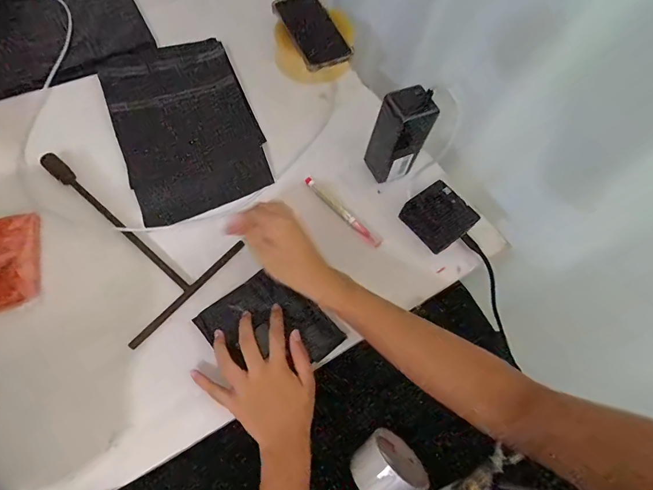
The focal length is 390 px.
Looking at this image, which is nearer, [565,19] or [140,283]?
[140,283]

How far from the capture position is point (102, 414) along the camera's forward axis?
1.280 ft

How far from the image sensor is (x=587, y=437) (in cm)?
32.0

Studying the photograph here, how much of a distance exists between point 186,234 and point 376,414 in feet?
1.137

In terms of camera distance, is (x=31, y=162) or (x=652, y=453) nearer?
(x=652, y=453)

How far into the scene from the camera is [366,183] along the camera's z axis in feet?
1.870

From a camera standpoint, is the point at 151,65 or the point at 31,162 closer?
the point at 31,162

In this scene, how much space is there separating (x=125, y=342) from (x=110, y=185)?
0.726 feet

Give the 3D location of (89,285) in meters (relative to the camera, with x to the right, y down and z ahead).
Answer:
(-0.288, 0.049, 0.442)

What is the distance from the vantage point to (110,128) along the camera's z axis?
544 mm

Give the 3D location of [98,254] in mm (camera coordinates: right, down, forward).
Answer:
(-288, 12, 460)

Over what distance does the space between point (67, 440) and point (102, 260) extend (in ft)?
0.661

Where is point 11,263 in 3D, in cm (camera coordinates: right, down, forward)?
(-38.8, 2.3, 43.9)

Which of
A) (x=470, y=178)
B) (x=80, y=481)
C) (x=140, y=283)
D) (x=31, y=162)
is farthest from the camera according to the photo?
(x=470, y=178)

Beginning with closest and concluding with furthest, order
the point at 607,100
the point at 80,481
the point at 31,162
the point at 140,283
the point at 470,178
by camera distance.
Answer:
the point at 80,481 < the point at 140,283 < the point at 31,162 < the point at 607,100 < the point at 470,178

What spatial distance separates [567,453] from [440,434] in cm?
18.8

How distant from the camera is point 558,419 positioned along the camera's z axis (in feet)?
1.091

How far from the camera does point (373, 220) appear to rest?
1.760ft

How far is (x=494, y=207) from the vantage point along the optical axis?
75.7cm

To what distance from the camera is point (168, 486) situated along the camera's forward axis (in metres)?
0.399

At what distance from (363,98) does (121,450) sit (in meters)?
0.587

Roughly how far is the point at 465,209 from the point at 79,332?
495 millimetres

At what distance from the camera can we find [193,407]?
40.5 centimetres
